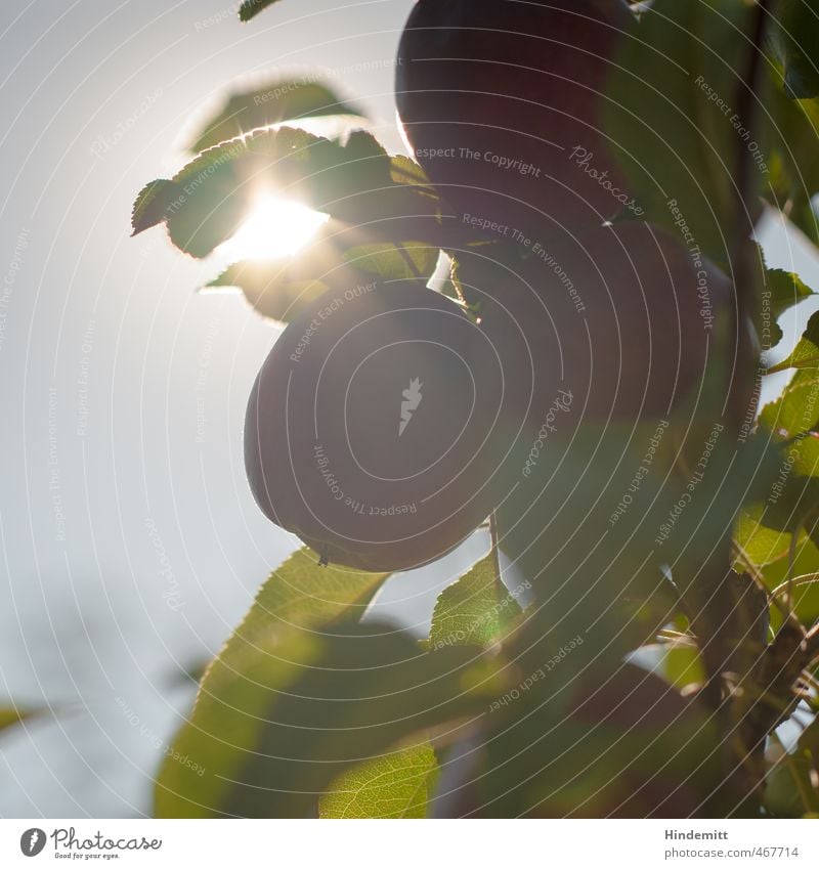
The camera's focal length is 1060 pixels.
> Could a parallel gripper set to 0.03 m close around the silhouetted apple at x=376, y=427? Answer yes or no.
No
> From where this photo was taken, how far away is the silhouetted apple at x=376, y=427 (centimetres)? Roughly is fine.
Roughly 24 cm
